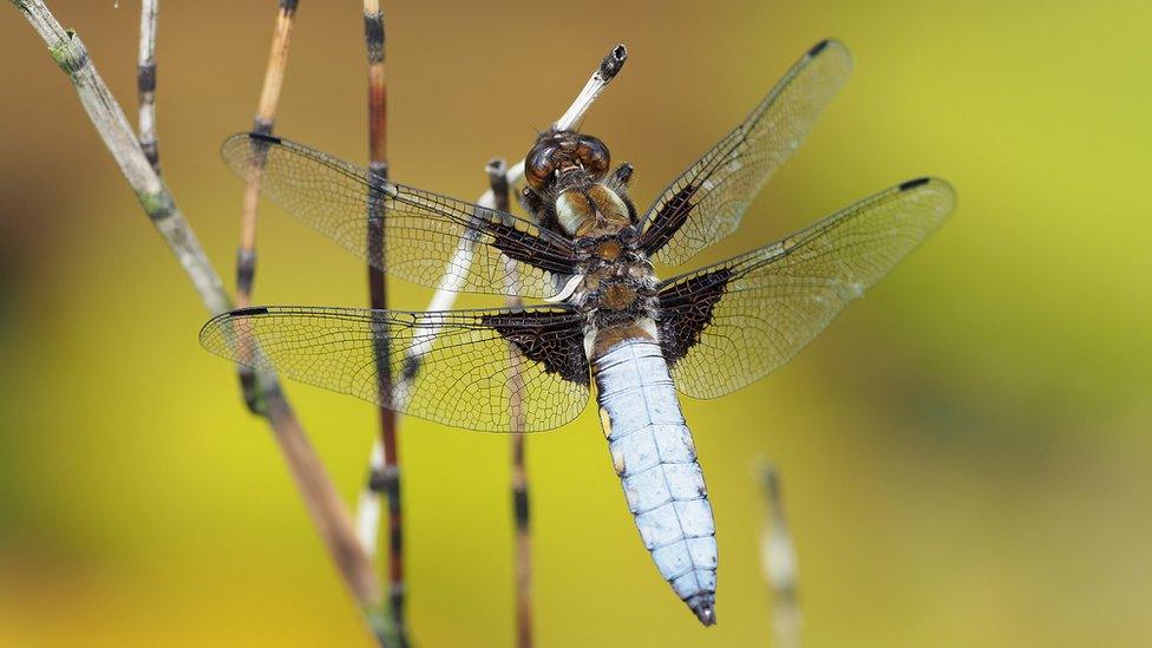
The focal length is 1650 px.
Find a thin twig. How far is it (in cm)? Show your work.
Position in the image: (452, 289)
Edge pixels: (360, 537), (619, 45)
Span in pixels = √((619 − 360)² + (537 − 45)²) = 556 px
Real span ≈ 4.9 cm
Distance = focal length × real span / span in pixels = 1650 × 4.9 / 556 = 14.5 cm
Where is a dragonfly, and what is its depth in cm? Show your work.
Position in the image: (583, 299)
Edge pixels: (205, 328), (937, 228)
Span in pixels = √((937 − 205)² + (328 − 228)²) = 739 px
Real span ≈ 6.6 cm
Distance = focal length × real span / span in pixels = 1650 × 6.6 / 739 = 14.7 cm
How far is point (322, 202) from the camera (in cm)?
14.9
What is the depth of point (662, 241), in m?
0.154
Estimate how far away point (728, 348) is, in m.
0.153
